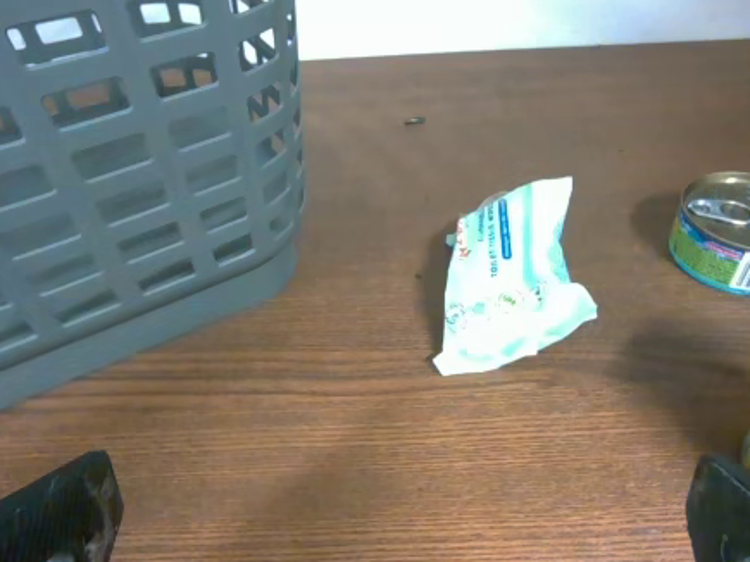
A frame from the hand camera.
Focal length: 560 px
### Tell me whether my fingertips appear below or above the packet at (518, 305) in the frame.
below

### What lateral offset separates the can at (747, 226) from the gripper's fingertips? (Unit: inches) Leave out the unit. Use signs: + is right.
7.5

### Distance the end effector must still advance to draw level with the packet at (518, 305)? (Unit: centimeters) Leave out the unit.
16.1

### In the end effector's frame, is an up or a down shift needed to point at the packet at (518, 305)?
down

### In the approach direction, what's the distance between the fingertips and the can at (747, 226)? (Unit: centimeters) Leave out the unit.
22.5

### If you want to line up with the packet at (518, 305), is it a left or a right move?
right

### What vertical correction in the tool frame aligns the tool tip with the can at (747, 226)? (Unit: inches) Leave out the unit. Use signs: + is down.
1.3

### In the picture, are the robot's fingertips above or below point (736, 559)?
above

